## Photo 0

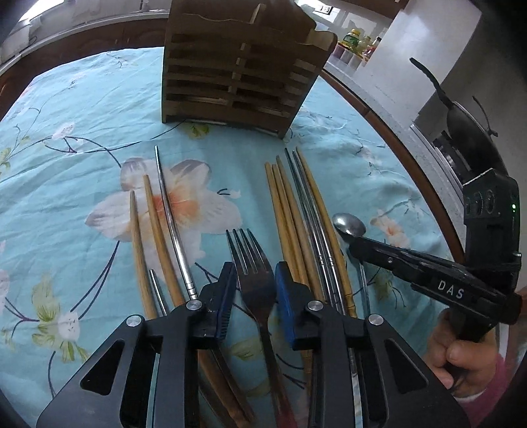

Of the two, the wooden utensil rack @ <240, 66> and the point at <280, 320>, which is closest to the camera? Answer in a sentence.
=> From the camera's viewpoint, the closer of the wooden utensil rack @ <240, 66> and the point at <280, 320> is the point at <280, 320>.
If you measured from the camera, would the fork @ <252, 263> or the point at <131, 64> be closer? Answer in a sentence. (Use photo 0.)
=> Of the fork @ <252, 263> and the point at <131, 64>, the lower depth value goes to the fork @ <252, 263>.
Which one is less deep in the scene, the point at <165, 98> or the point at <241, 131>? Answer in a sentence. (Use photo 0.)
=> Between the point at <165, 98> and the point at <241, 131>, the lens is nearest to the point at <165, 98>.
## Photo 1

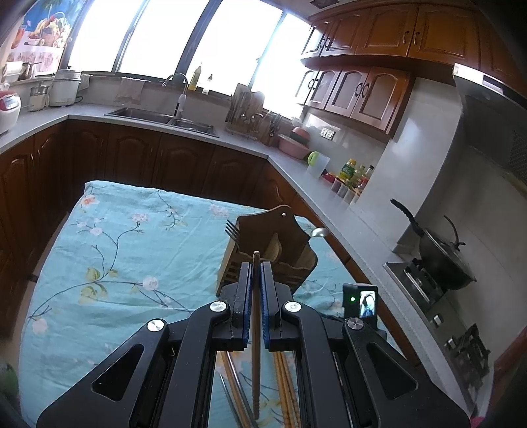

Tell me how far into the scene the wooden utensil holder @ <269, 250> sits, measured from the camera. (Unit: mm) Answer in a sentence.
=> From where the picture was taken, the wooden utensil holder @ <269, 250> is about 347 millimeters away.
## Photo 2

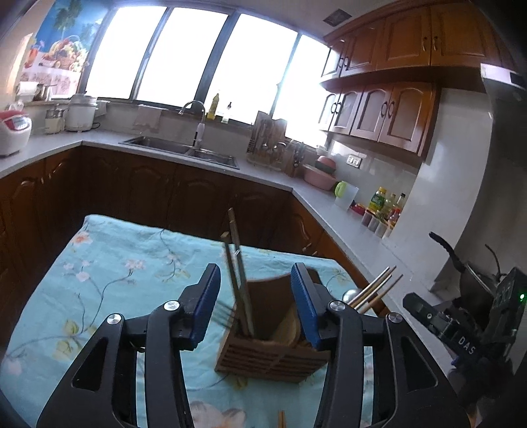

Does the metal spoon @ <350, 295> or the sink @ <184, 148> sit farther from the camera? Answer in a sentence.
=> Of the metal spoon @ <350, 295> and the sink @ <184, 148>, the one sitting further away is the sink.
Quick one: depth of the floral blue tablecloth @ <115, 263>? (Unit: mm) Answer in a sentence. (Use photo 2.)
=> The estimated depth of the floral blue tablecloth @ <115, 263> from the camera is 340 millimeters.
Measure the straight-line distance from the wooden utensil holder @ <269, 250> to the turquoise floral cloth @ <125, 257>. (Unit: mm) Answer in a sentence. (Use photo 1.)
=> The wooden utensil holder @ <269, 250> and the turquoise floral cloth @ <125, 257> sit about 278 millimeters from each other.
